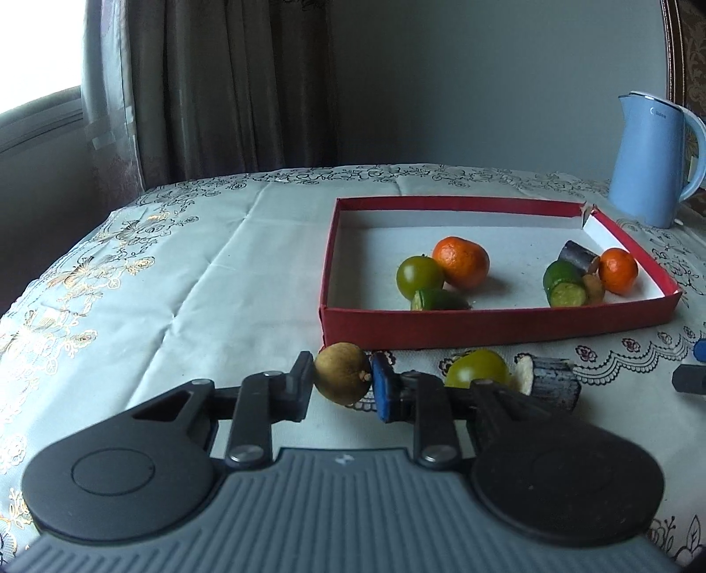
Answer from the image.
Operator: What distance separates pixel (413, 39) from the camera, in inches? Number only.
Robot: 36.6
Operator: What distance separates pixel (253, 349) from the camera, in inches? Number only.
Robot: 8.2
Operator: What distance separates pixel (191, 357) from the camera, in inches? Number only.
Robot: 7.9
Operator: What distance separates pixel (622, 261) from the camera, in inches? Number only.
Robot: 8.5
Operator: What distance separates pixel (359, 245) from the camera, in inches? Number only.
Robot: 12.6
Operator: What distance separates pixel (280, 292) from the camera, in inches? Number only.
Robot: 10.3
